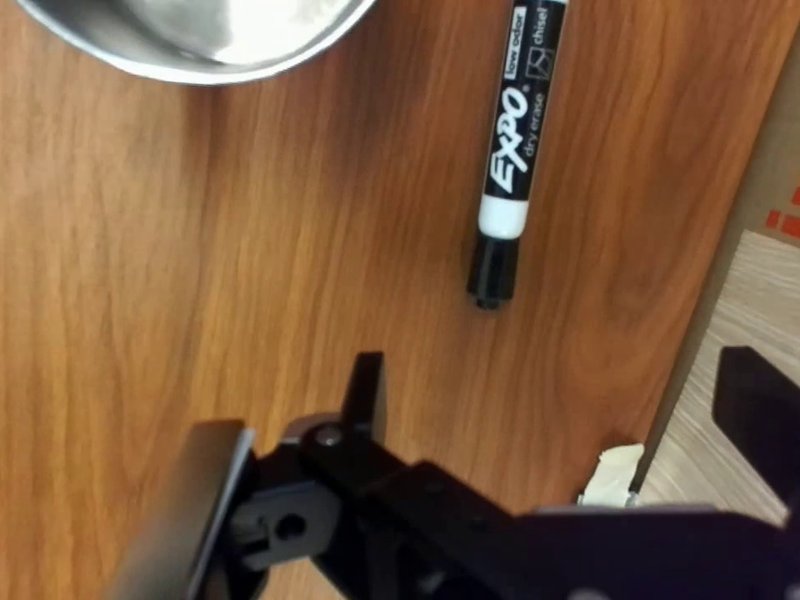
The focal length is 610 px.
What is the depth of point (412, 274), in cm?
22.5
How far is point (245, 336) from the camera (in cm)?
22.3
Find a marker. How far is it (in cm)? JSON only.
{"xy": [493, 236], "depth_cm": 21.2}
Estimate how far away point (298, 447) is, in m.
0.111
